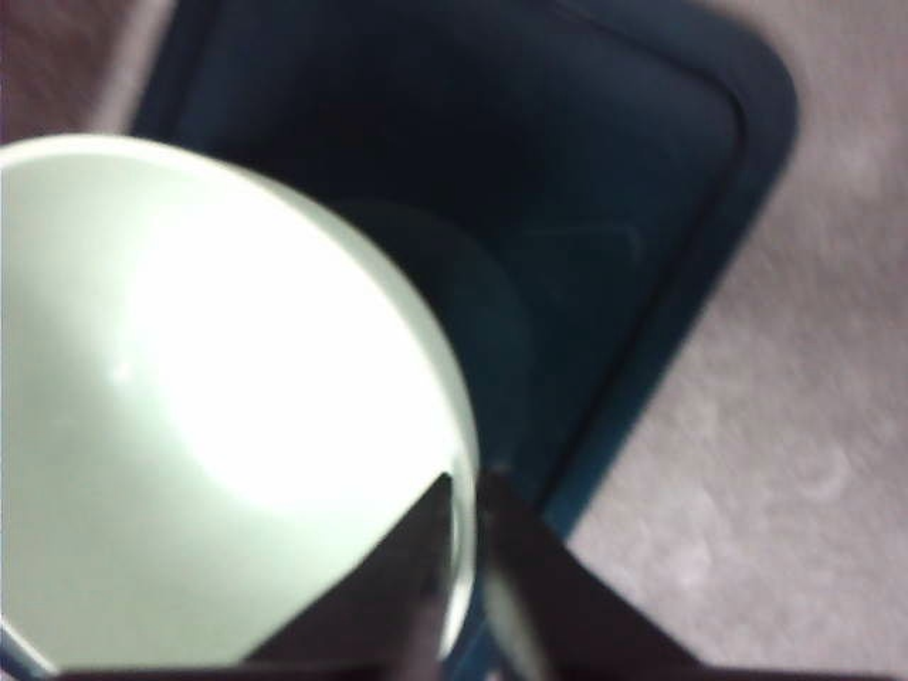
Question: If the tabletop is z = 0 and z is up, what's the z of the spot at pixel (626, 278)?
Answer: 0.0 centimetres

